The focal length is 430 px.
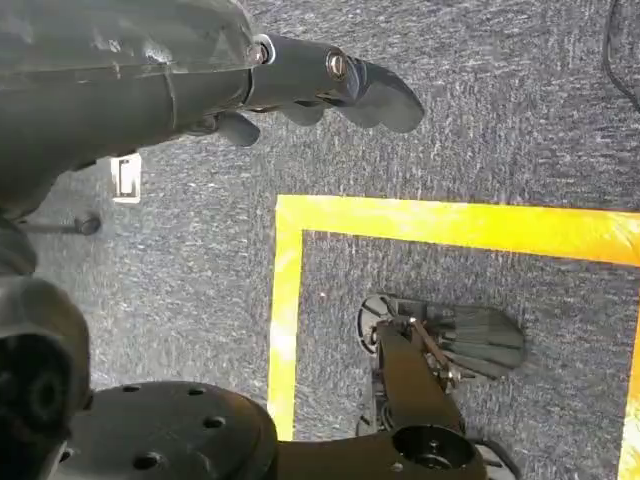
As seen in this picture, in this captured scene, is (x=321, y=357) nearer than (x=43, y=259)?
Yes

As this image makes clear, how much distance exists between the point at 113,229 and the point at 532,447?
1.01 m

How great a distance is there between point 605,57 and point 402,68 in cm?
26.3

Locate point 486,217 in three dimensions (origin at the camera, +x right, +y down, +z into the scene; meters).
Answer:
(0.231, -0.031, 0.599)

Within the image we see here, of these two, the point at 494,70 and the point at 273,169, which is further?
the point at 273,169

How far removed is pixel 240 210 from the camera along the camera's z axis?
2.780 feet

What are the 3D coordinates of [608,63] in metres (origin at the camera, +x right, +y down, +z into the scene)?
(0.346, -0.212, 0.515)

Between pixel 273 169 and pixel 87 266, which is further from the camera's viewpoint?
pixel 87 266

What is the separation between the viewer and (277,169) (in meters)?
0.79

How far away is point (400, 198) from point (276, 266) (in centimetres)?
27.2

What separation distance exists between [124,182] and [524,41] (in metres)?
0.91

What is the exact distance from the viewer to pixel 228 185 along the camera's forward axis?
0.86 metres

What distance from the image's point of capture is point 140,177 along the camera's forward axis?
101.7 centimetres

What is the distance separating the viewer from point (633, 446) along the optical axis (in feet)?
1.70

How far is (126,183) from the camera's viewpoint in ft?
3.44

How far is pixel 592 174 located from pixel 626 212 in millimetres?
59

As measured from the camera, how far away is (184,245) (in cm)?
94.0

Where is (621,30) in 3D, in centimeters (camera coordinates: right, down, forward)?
(35.7, -24.9, 50.8)

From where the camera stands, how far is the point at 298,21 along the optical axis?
0.76m

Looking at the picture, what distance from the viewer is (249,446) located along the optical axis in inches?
6.70

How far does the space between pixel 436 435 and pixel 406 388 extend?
0.08 metres

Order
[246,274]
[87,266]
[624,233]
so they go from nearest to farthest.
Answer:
[624,233] → [246,274] → [87,266]

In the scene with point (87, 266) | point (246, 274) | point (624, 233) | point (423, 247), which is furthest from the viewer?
point (87, 266)
